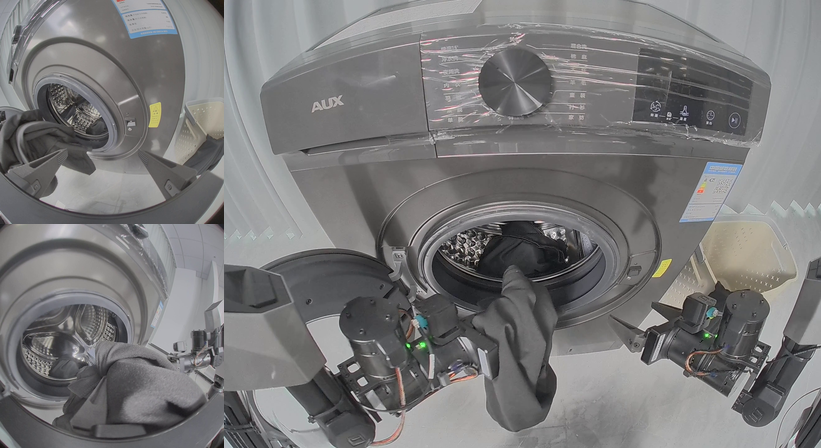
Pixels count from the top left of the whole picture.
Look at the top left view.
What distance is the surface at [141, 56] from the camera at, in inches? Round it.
About 3 inches.
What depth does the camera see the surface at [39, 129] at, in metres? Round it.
I'd say 0.11 metres.
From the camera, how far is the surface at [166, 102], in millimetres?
It's about 110 millimetres away.
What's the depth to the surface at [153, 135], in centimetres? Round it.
Its depth is about 16 centimetres.
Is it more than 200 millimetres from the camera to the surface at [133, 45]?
no
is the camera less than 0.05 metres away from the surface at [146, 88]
no
